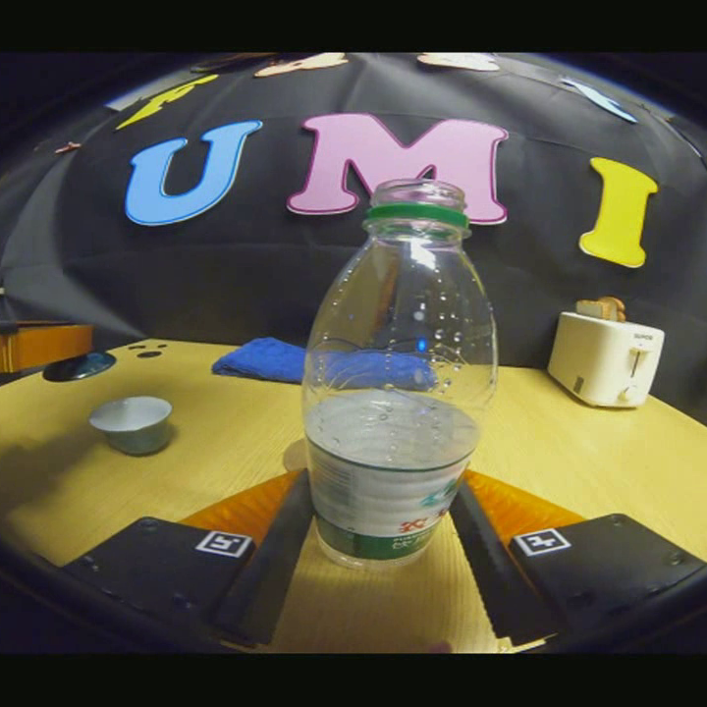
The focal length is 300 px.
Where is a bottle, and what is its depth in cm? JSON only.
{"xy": [398, 391], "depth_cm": 8.8}
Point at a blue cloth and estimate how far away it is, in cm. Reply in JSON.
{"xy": [366, 369], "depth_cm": 8.8}
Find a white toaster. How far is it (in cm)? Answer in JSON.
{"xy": [607, 352], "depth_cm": 38.8}
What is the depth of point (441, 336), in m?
0.09
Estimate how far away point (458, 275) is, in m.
0.09
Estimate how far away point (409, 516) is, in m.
0.10
